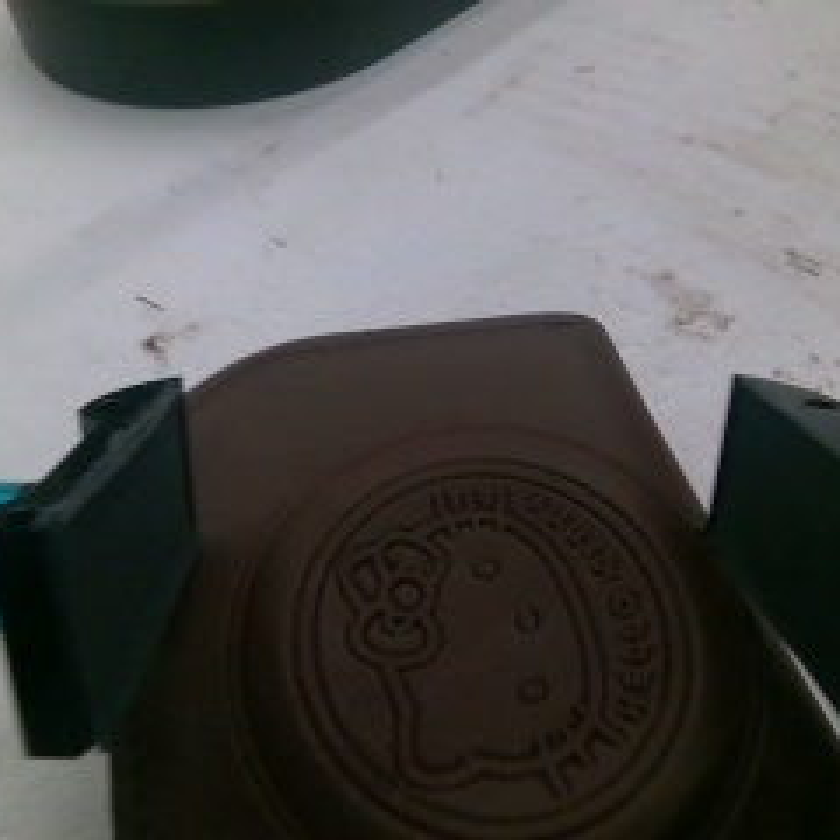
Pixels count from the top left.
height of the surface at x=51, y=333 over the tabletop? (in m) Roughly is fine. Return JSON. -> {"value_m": 0.00}
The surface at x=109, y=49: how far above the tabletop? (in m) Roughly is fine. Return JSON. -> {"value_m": 0.02}
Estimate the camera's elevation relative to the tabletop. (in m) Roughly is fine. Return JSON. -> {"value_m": 0.12}
